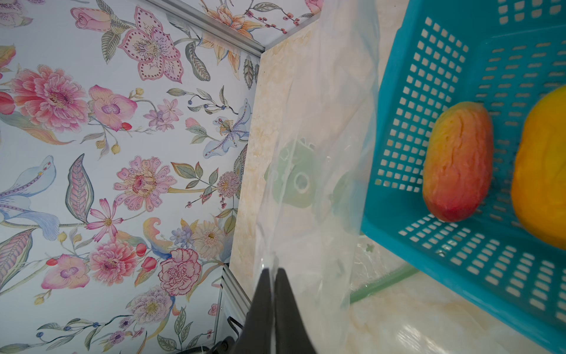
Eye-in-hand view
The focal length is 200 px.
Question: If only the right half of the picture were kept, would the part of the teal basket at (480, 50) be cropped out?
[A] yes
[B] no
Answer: [B] no

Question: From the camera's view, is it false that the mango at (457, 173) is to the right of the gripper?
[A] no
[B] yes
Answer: [A] no

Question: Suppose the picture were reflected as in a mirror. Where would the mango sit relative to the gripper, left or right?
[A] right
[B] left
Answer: [B] left

